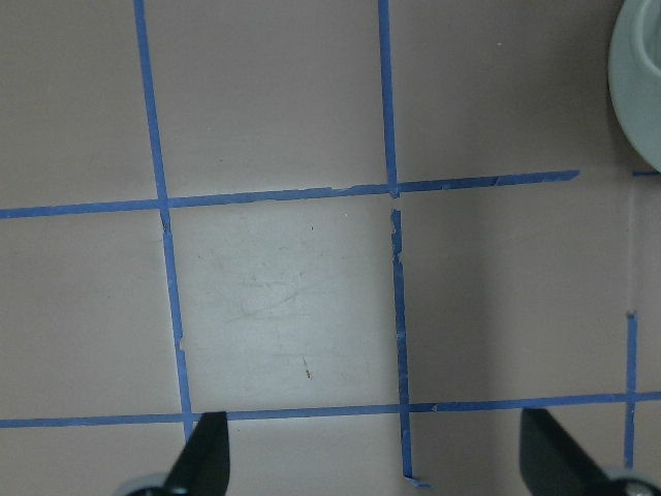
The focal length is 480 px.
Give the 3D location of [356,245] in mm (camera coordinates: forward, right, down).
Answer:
(491, 24, -5)

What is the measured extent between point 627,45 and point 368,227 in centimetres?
27.6

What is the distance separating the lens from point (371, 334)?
504 millimetres

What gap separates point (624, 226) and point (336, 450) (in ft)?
1.244

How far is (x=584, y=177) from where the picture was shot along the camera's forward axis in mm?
472

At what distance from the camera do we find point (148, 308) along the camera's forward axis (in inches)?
20.06

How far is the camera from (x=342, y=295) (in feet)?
1.637

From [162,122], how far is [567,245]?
0.425 m

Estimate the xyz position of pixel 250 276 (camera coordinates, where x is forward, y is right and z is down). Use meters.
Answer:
(0.500, -0.086, 0.027)

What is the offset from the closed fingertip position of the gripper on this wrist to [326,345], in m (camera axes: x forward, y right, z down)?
(0.348, -0.019, 0.044)

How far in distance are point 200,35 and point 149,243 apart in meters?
0.214

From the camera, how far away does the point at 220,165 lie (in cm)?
48.4

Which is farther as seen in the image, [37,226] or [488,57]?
[37,226]

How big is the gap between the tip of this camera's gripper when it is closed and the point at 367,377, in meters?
0.361

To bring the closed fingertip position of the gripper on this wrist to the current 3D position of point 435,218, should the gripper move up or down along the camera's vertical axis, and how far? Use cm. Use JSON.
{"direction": "up", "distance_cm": 8.9}

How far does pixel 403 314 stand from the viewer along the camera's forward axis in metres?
0.500

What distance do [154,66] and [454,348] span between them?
0.418m

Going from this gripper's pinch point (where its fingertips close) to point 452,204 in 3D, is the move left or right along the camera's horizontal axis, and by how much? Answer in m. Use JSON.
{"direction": "right", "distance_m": 0.108}

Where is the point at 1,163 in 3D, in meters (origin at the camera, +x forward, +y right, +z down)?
(0.492, -0.342, -0.089)

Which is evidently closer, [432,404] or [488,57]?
[488,57]

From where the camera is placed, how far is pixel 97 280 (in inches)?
19.96

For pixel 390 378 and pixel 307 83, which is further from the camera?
pixel 390 378

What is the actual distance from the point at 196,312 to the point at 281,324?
0.298ft

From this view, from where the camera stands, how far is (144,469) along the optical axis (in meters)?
0.538

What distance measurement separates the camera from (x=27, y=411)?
0.532 metres
